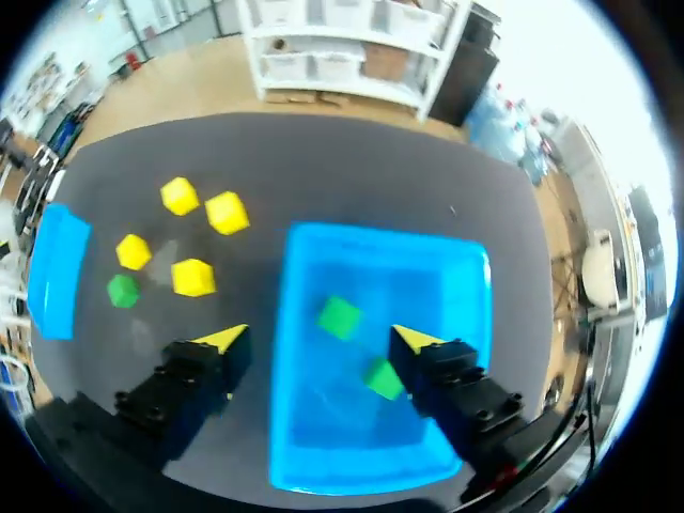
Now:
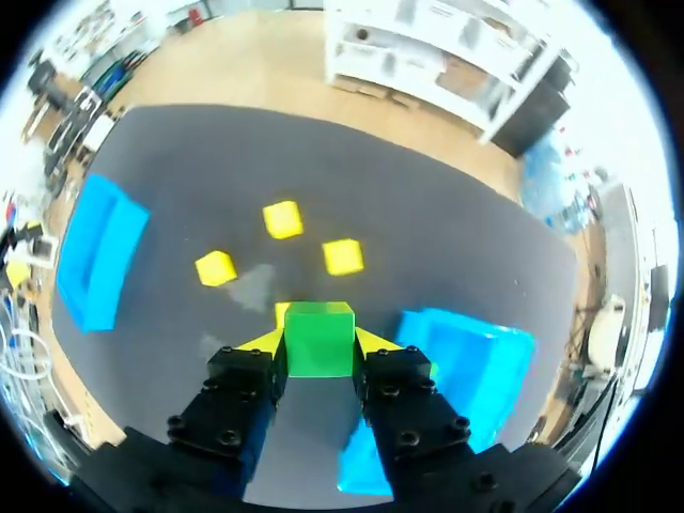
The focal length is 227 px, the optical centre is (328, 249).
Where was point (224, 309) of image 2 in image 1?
[145, 290]
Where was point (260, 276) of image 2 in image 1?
[168, 251]
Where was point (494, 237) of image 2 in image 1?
[400, 165]
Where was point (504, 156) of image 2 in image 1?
[446, 128]
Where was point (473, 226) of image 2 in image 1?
[370, 159]
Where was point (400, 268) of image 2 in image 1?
[289, 213]
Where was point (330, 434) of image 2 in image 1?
[262, 414]
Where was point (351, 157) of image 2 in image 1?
[239, 135]
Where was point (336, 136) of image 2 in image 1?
[227, 123]
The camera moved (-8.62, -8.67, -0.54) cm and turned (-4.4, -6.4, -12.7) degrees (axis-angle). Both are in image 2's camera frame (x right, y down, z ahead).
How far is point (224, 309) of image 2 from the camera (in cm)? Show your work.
Same point in image 1: (145, 290)
Lens distortion: too large to triangulate
Estimated depth ≈ 24.4 cm
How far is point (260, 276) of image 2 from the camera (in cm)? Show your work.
Same point in image 1: (168, 251)
Lens distortion: too large to triangulate
Estimated depth ≈ 25.1 cm
